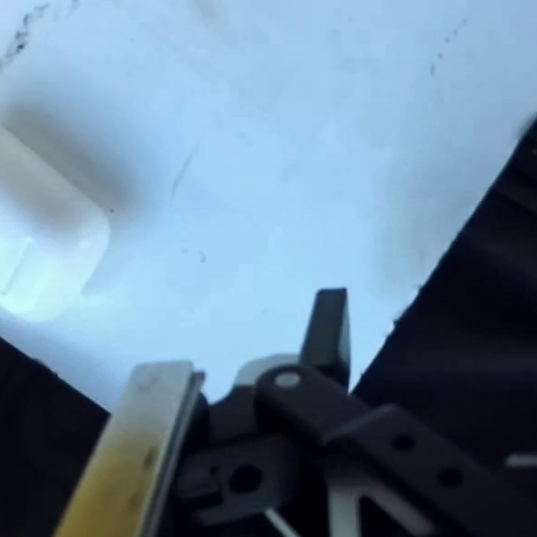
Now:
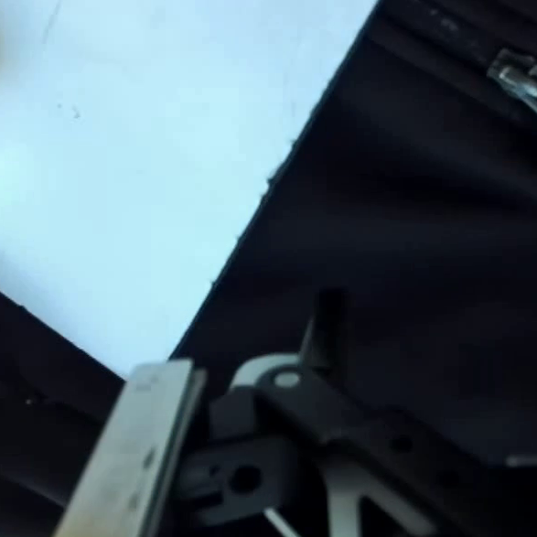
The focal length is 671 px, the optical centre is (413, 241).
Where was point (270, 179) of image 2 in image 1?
[396, 321]
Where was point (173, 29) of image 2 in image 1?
[301, 183]
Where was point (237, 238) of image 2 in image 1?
[357, 374]
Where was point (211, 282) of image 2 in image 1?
hidden
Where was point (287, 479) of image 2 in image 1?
on the gripper
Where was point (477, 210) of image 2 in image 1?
out of view
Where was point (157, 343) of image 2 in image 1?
hidden
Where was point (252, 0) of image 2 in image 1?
[382, 158]
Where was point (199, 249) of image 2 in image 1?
hidden
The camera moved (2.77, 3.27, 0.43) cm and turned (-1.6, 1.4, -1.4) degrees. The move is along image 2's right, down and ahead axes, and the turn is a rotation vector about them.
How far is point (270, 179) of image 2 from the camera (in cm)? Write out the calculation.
Match in image 1: (396, 321)
Lens distortion: small
Corrected for the turn = (396, 321) rotated by (1.6, -1.4, 1.4) degrees = (378, 301)
Shift in y = 301 - 179 = 122 px
Pixels from centre = 301 - 241 = 60 px
Depth = (focal length * move down - pixels from centre * move ahead) / shift = (671 * 3.27 - 60 * 0.43) / 122 = (2194.17 - 25.8) / 122 = 2168.37 / 122 = 17.8 cm
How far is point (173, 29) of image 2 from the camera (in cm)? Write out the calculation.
Match in image 1: (301, 183)
Lens distortion: small
Corrected for the turn = (301, 183) rotated by (1.6, -1.4, 1.4) degrees = (285, 161)
Shift in y = 161 - 29 = 132 px
Pixels from centre = 161 - 241 = -80 px
Depth = (focal length * move down - pixels from centre * move ahead) / shift = (671 * 3.27 - (-80) * 0.43) / 132 = (2194.17 - (-34.4)) / 132 = 2228.57 / 132 = 16.9 cm
